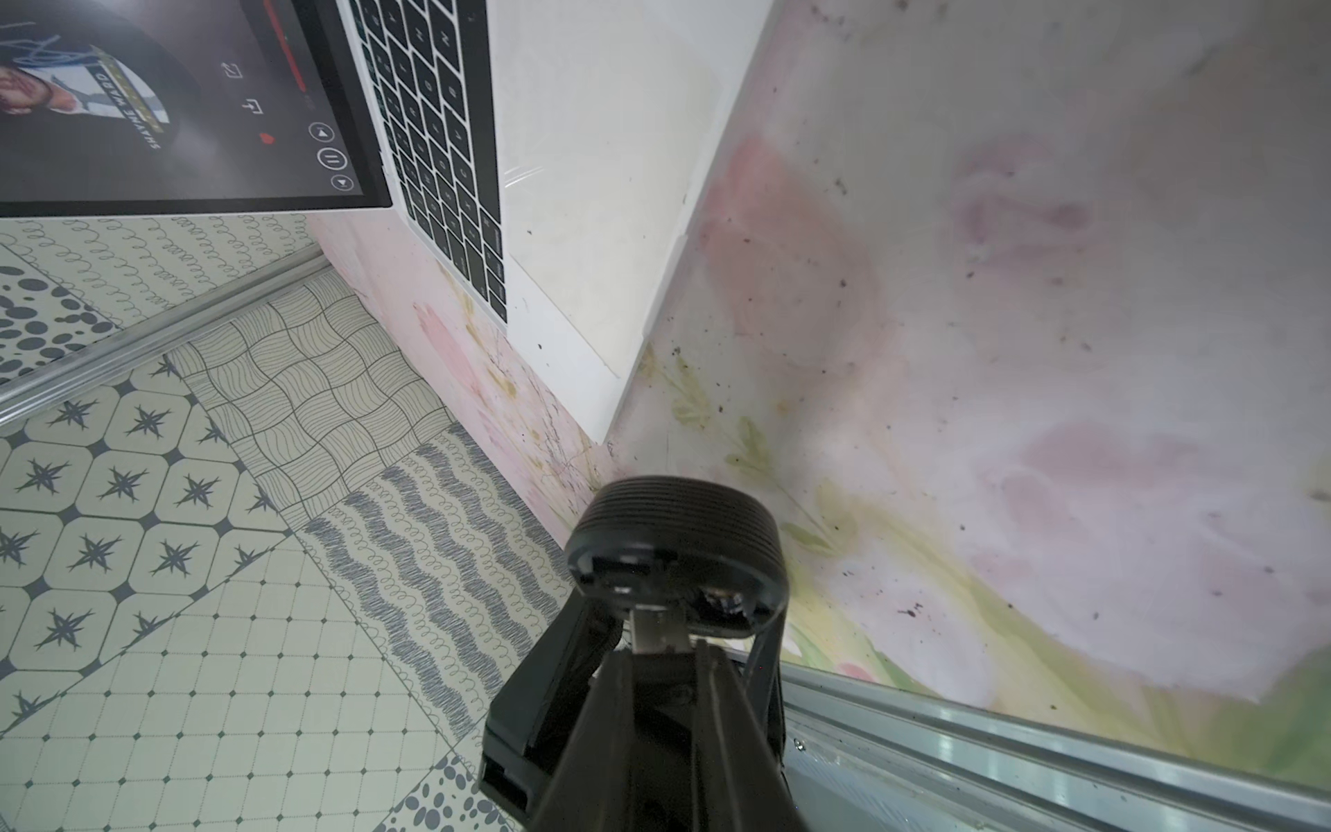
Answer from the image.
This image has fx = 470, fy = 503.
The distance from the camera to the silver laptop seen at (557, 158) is 16.3 centimetres.
